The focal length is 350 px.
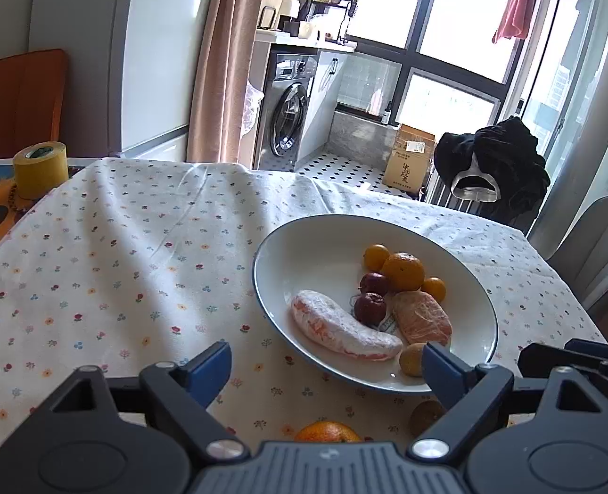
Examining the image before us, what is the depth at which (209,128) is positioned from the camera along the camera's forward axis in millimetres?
1158

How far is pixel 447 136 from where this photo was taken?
115.5cm

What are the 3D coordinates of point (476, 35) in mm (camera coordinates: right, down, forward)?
(1263, -1626, 2054)

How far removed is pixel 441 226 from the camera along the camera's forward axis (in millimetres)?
472

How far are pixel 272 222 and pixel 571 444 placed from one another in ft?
1.125

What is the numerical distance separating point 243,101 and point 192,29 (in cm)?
37.1

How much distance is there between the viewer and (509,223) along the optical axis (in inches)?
45.67

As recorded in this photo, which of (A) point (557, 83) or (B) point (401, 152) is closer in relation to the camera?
(A) point (557, 83)

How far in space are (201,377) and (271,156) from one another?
6.132 feet

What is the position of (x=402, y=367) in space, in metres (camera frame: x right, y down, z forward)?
(0.070, 0.087, 0.234)

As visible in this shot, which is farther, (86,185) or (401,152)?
(401,152)

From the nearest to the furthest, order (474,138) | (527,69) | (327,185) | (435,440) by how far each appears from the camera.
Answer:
1. (435,440)
2. (327,185)
3. (474,138)
4. (527,69)

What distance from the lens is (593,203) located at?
3.099ft

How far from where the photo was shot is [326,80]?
2.222m

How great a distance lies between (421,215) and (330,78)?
212.8cm

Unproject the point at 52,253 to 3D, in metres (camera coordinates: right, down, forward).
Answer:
(-0.243, 0.003, 0.274)

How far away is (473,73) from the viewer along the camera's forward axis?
222.6 cm

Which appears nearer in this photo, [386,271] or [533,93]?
[386,271]

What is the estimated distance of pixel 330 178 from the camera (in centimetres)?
244.3

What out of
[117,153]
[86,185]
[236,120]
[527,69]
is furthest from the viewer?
[527,69]

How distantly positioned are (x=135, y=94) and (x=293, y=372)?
2.950ft

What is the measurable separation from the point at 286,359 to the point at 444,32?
2775 mm

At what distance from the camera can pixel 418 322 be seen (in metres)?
0.270
